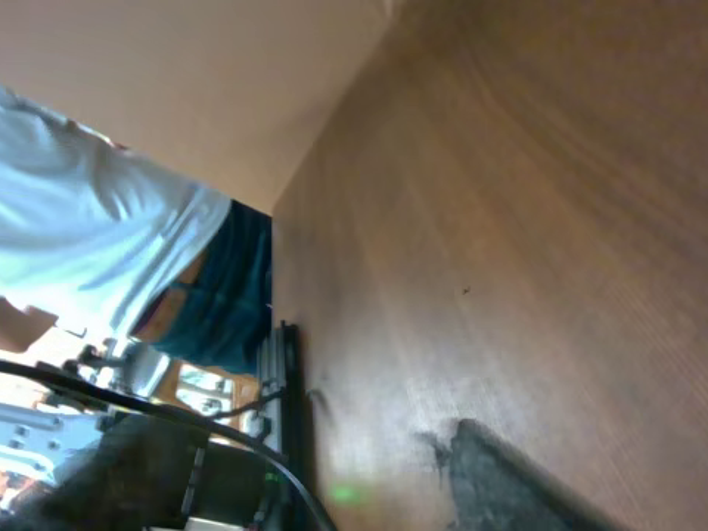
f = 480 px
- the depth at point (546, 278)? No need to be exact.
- About 12 in
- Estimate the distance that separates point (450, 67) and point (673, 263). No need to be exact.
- About 13 in
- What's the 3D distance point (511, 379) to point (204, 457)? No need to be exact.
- About 10 in
